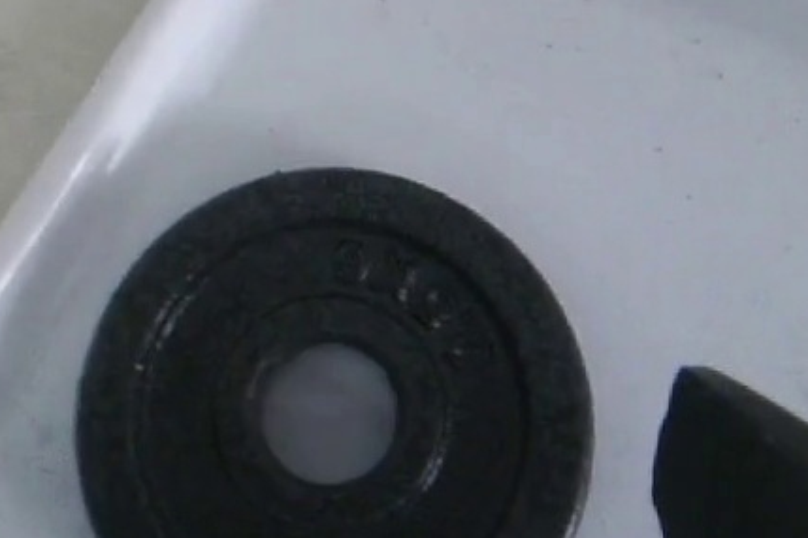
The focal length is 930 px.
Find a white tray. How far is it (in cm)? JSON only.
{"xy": [469, 21], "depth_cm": 18.6}
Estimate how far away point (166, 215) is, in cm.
18.0
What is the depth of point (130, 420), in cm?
15.4
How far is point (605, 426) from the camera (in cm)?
16.2
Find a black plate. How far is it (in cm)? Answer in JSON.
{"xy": [189, 416], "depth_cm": 15.4}
